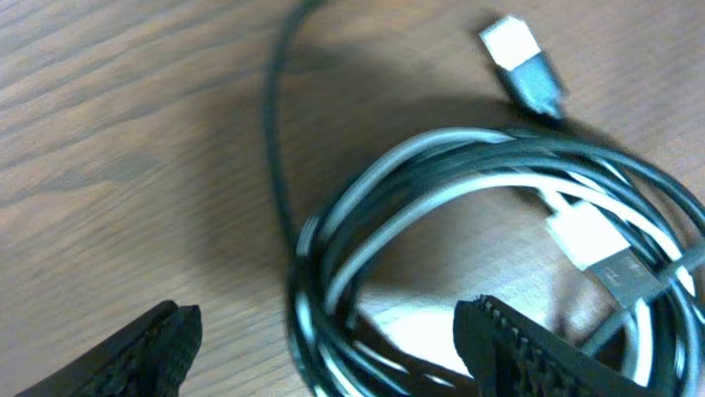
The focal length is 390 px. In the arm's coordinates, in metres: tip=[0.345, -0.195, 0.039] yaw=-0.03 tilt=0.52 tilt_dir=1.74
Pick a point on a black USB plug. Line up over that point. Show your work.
Black USB plug: pixel (528, 78)
Where the gripper would land: (336, 286)
Gap right in the image ≈ 0.064 m
Gap up in the image ≈ 0.070 m
Image right, in the arm's axes = (cos(yaw), sin(yaw)) = (cos(-0.03), sin(-0.03)) = (1.000, -0.030)
Image up, in the arm's axes = (-sin(yaw), cos(yaw)) = (0.030, 1.000)
Move = gap right · image right + gap up · image up = 0.064 · (1.000, -0.030) + 0.070 · (0.030, 1.000) = (0.066, 0.068) m
Target = tip + move = (0.345, -0.195) + (0.066, 0.068) = (0.411, -0.127) m
Length of the move = √(0.066² + 0.068²) = 0.095 m
Lined up before the move (within 0.02 m)? 0.095 ≥ 0.02, so no
